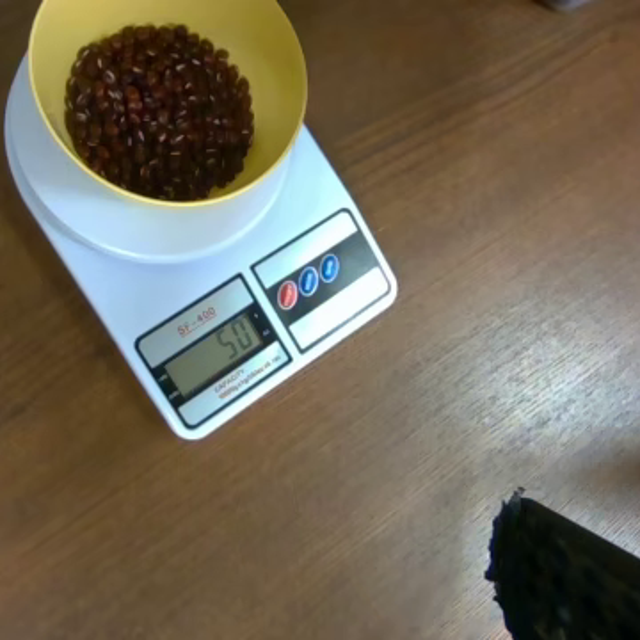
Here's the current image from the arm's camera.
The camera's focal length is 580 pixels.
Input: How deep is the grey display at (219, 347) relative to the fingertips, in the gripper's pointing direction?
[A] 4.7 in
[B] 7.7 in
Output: B
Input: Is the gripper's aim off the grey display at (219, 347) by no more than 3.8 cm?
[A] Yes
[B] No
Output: B
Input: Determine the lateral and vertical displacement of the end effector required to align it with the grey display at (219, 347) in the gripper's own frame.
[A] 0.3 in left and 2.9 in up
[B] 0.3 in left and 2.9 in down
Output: B
